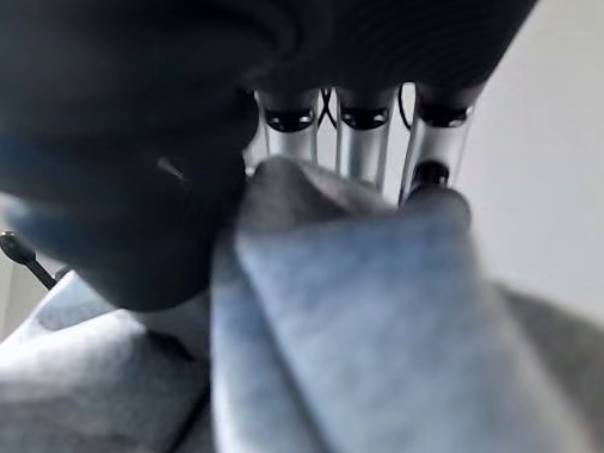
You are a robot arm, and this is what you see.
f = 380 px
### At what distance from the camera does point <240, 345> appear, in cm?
roughly 6.7 cm

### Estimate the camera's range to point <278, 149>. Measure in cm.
roughly 14.1 cm

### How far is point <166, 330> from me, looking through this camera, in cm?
roughly 8.5 cm

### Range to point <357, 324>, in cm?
roughly 6.4 cm

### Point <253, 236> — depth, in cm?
roughly 7.8 cm

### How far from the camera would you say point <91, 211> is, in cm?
roughly 6.6 cm

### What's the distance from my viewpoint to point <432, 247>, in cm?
roughly 7.2 cm

